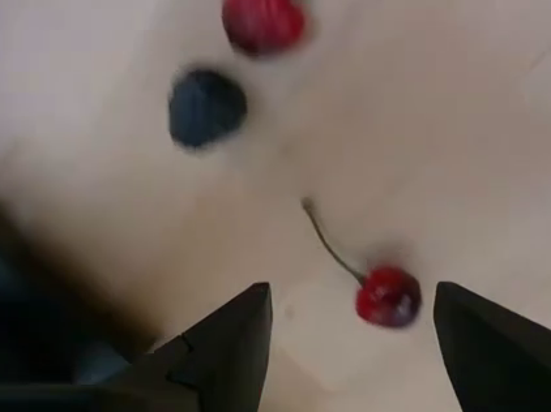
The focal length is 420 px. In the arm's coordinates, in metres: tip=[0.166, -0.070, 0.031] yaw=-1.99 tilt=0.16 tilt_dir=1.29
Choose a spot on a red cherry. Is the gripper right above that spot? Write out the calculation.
Red cherry: pixel (388, 299)
Spot straight below the gripper: (353, 231)
Error right in the picture ≈ 0.014 m
Error up in the picture ≈ -0.022 m
Picture right, in the arm's axes = (cos(yaw), sin(yaw)) = (cos(-1.99), sin(-1.99)) = (-0.407, -0.913)
Picture up, in the arm's axes = (-sin(yaw), cos(yaw)) = (0.913, -0.407)
Move = error right × picture right + error up × picture up = 0.014 × (-0.407, -0.913) + (-0.022) × (0.913, -0.407) = (-0.026, -0.004) m
Goal = tip + move = (0.166, -0.070) + (-0.026, -0.004) = (0.140, -0.074) m
Length of the move = √((-0.026)² + (-0.004)²) = 0.026 m
Lined up (within 0.02 m)? 0.026 ≥ 0.02, so no
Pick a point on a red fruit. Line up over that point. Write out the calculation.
Red fruit: pixel (264, 20)
Spot straight below the gripper: (353, 231)
Error right in the picture ≈ -0.028 m
Error up in the picture ≈ 0.070 m
Picture right, in the arm's axes = (cos(yaw), sin(yaw)) = (cos(-1.99), sin(-1.99)) = (-0.407, -0.913)
Picture up, in the arm's axes = (-sin(yaw), cos(yaw)) = (0.913, -0.407)
Move = error right × picture right + error up × picture up = -0.028 × (-0.407, -0.913) + 0.070 × (0.913, -0.407) = (0.075, -0.003) m
Goal = tip + move = (0.166, -0.070) + (0.075, -0.003) = (0.241, -0.073) m
Length of the move = √(0.075² + (-0.003)²) = 0.075 m
Lined up already (within 0.02 m)? 0.075 ≥ 0.02, so no
